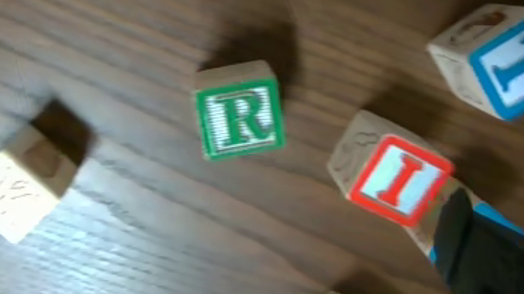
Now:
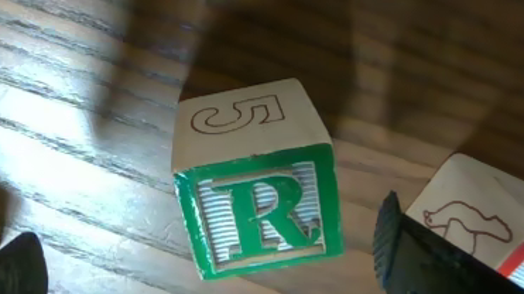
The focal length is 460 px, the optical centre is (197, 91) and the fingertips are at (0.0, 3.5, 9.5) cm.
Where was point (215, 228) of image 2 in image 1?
[215, 125]
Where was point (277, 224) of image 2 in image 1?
[249, 124]
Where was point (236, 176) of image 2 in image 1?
[226, 95]
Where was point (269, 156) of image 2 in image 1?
[243, 83]
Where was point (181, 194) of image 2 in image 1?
[197, 104]
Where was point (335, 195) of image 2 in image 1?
[279, 110]
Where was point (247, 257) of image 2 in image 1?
[232, 145]
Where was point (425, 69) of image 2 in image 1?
[338, 56]
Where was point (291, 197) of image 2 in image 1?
[256, 109]
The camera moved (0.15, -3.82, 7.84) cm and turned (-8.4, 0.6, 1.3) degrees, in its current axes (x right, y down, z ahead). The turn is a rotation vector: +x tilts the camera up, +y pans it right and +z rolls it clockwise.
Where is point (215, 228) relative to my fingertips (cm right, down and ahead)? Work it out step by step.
Match in image 1: (215, 125)
Lens distortion: small
With the camera's turn undone = (215, 125) rotated by (8.4, -0.6, -1.3) degrees = (210, 57)
Parallax in y = 57 - 228 = -171 px
Pixels from centre = 57 - 91 = -34 px
Depth = (focal length * move down - pixels from centre * move ahead) / parallax = (460 * (-3.82) - (-34) * 7.84) / (-171) = (-1757.2 - (-266.56)) / (-171) = -1490.64 / (-171) = 8.7 cm
Right of the camera = (x - centre x) * depth / focal length = (215 - 197) * 8.7 / 460 = 0.3 cm
Down from the camera = (y - centre y) * depth / focal length = (228 - 91) * 8.7 / 460 = 2.6 cm
From the fingertips = (right, down, depth) - fingertips = (0.3, 2.6, 8.7) - (0.0, 3.5, 9.5) = (0.3, -0.9, -0.8) cm
Would closing now pinch that exact spot? maybe
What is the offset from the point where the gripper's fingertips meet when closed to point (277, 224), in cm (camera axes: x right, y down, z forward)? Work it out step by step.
Match in image 1: (249, 124)
Lens distortion: small
With the camera's turn undone = (249, 124) rotated by (8.4, -0.6, -1.3) degrees = (244, 55)
Parallax in y = 55 - 224 = -169 px
Pixels from centre = 55 - 91 = -36 px
Depth = (focal length * move down - pixels from centre * move ahead) / parallax = (460 * (-3.82) - (-36) * 7.84) / (-169) = (-1757.2 - (-282.24)) / (-169) = -1474.96 / (-169) = 8.7 cm
Right of the camera = (x - centre x) * depth / focal length = (277 - 197) * 8.7 / 460 = 1.5 cm
Down from the camera = (y - centre y) * depth / focal length = (224 - 91) * 8.7 / 460 = 2.5 cm
From the fingertips = (right, down, depth) - fingertips = (1.5, 2.5, 8.7) - (0.0, 3.5, 9.5) = (1.5, -1.0, -0.8) cm
Would closing now pinch that exact spot? maybe
